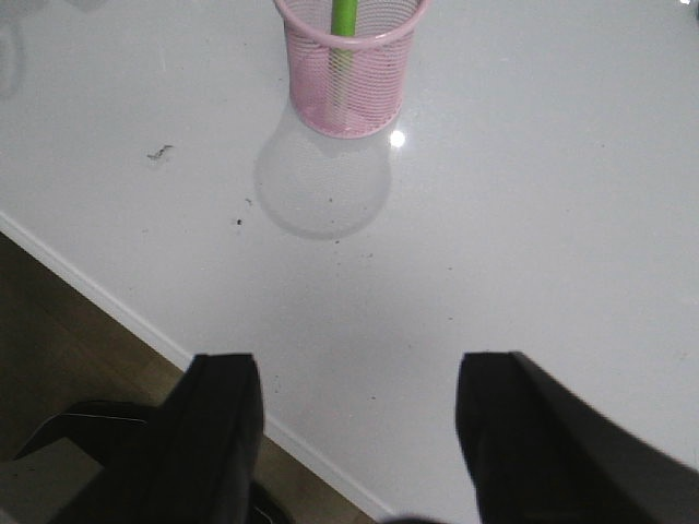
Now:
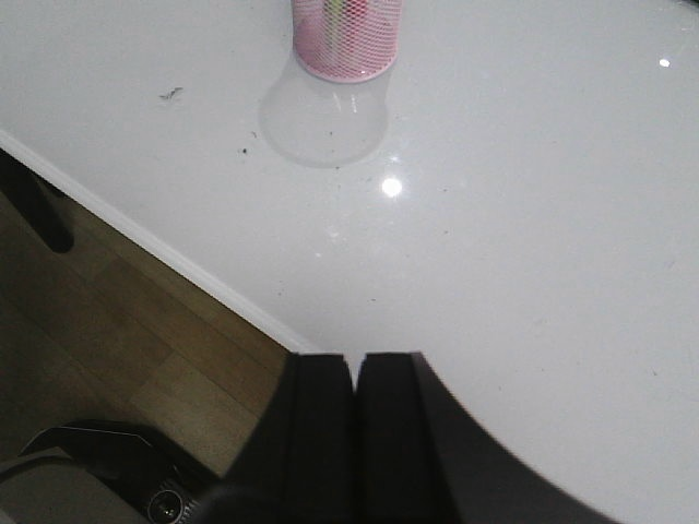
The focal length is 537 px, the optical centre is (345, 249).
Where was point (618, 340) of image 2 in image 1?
hidden
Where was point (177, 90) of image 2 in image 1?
[166, 148]
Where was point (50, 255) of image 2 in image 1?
hidden
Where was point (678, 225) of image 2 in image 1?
[694, 309]
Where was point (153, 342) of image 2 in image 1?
hidden
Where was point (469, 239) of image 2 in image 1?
[474, 326]
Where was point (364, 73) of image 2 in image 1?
[366, 128]
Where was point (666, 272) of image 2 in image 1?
[678, 364]
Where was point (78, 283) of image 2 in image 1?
hidden
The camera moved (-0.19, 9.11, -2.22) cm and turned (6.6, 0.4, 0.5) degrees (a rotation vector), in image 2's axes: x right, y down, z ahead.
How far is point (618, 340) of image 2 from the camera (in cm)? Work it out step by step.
Same point in image 1: hidden, so can't triangulate
Depth: about 32.0 cm
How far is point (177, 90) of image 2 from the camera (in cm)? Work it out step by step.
Same point in image 1: (166, 148)
Lens distortion: small
Without the rotation = (166, 148) rotated by (-6.6, -0.4, -0.5) degrees = (164, 212)
Shift in y = 212 - 90 = 122 px
Pixels from centre = 212 - 249 = -37 px
Depth = (focal length * move down - pixels from centre * move ahead) / shift = (537 * 9.11 - (-37) * (-2.22)) / 122 = (4892.07 - 82.14) / 122 = 4809.93 / 122 = 39.4 cm
